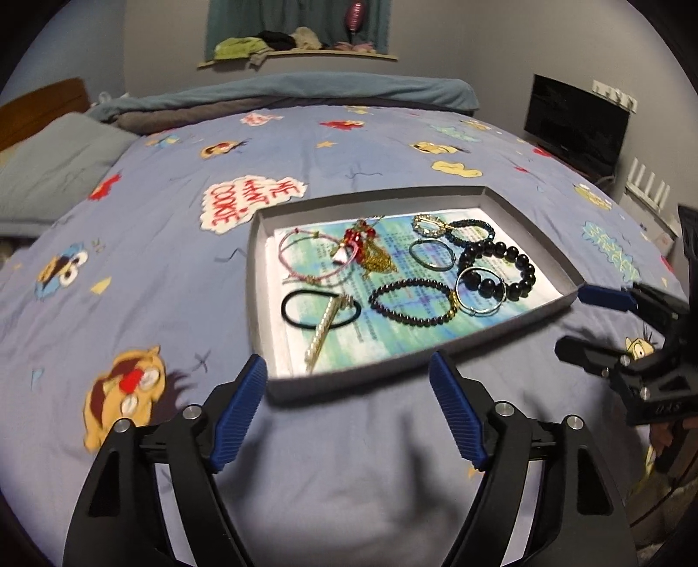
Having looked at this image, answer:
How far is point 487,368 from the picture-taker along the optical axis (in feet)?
0.551

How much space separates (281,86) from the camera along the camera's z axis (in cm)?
81.9

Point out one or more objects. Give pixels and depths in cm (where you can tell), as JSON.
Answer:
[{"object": "blue cartoon-print bedspread", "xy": [152, 244], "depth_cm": 25.7}, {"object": "dark monitor", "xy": [575, 127]}, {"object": "silver hoop", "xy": [480, 289]}, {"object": "pink cord bracelet", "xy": [305, 255]}, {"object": "dark bead bracelet", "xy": [410, 300]}, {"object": "black hair tie", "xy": [301, 320]}]

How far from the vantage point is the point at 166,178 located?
39.3cm

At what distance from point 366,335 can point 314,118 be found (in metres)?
0.765

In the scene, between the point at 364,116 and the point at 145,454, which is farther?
the point at 364,116

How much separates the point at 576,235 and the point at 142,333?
56.5 centimetres

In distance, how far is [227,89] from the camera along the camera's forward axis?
30.02 inches

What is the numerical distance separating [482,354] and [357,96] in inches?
44.08

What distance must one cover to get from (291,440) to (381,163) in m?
0.433

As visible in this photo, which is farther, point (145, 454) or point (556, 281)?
point (556, 281)

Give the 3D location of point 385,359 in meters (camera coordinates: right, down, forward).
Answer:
(0.020, 0.039, 0.142)

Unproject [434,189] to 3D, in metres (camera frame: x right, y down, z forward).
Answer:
(0.103, -0.119, 0.297)

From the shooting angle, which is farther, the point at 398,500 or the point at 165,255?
the point at 165,255

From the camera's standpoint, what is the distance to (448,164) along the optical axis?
1.476ft

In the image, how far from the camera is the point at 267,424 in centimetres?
14.1

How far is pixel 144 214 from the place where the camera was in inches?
11.85

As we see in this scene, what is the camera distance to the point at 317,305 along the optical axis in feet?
0.691
